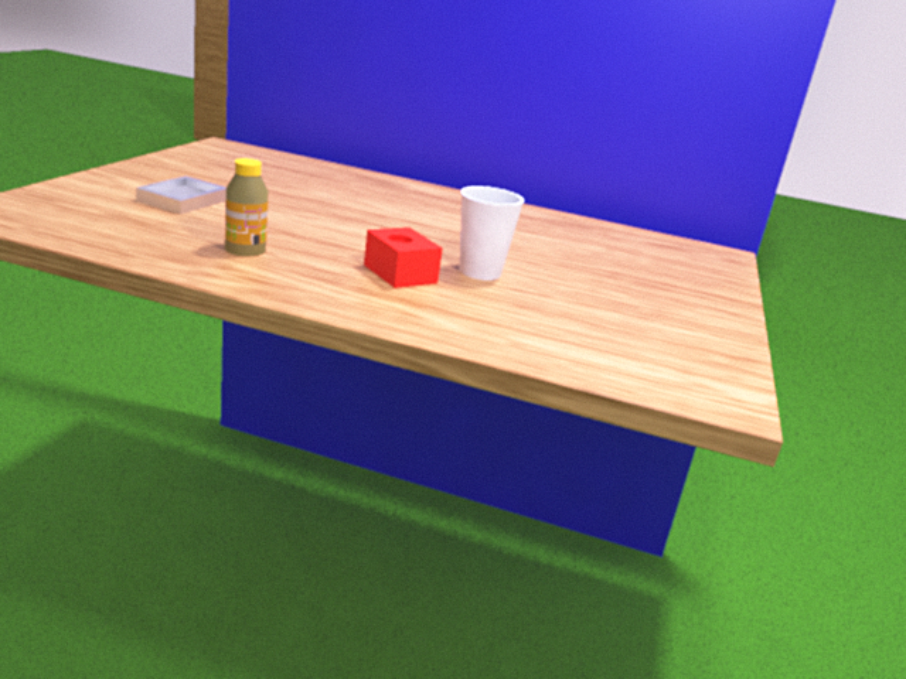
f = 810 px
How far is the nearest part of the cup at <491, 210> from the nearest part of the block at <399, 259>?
4.5 centimetres
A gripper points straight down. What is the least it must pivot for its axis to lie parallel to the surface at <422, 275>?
0 deg
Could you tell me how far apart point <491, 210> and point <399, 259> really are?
12.7 centimetres
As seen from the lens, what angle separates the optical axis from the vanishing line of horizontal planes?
25 deg
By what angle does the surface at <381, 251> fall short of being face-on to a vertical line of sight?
89 deg
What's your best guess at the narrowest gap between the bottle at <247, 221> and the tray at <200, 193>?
12.4 centimetres
